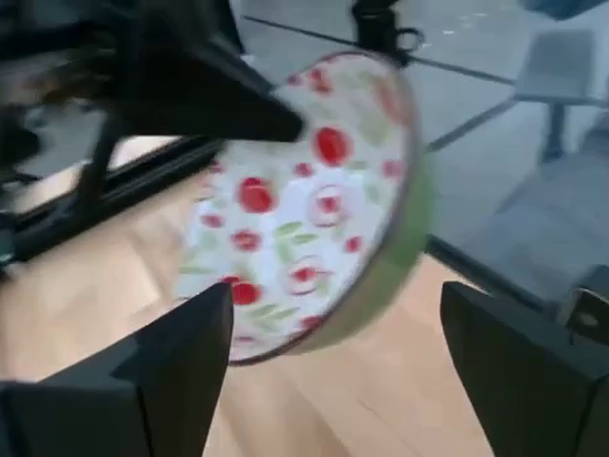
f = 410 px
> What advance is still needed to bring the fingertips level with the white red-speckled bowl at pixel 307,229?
6.8 cm
